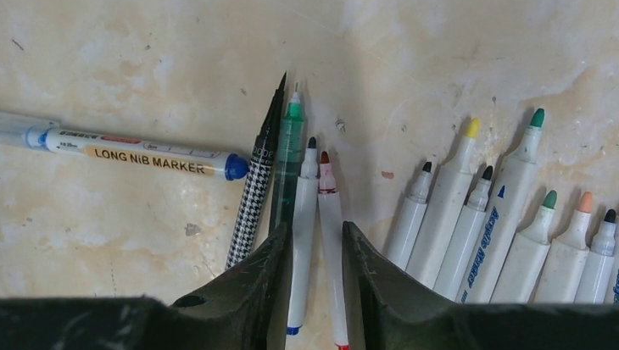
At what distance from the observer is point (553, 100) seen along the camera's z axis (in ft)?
0.437

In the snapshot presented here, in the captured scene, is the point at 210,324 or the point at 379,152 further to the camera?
the point at 379,152

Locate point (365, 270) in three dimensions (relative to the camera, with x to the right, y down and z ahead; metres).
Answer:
(0.014, 0.025, 0.093)

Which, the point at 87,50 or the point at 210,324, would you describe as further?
the point at 87,50

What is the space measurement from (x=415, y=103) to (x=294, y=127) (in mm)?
49

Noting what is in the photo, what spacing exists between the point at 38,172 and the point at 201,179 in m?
0.087

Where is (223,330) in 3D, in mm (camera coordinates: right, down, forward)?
(-11, 20, 47)

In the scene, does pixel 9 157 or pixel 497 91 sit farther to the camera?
pixel 9 157

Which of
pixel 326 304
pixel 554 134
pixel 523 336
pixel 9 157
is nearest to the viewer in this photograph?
pixel 523 336

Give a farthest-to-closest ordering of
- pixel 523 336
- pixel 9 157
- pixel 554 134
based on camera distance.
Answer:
pixel 9 157, pixel 554 134, pixel 523 336

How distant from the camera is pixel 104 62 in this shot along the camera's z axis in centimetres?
17.0

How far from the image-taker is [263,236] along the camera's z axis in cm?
16.5

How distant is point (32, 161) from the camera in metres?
0.185

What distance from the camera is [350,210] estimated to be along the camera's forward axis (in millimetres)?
156

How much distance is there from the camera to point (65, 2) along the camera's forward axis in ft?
0.556

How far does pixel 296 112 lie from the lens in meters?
0.149

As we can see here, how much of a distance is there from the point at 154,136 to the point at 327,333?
4.70 inches

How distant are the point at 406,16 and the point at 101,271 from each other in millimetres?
185

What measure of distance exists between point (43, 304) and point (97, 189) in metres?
0.164

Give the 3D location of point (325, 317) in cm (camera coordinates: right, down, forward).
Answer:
(0.7, 6.5, 16.5)

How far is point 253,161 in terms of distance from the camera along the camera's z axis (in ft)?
0.508

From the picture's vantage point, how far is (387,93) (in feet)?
0.479

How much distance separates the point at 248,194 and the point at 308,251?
0.035 m
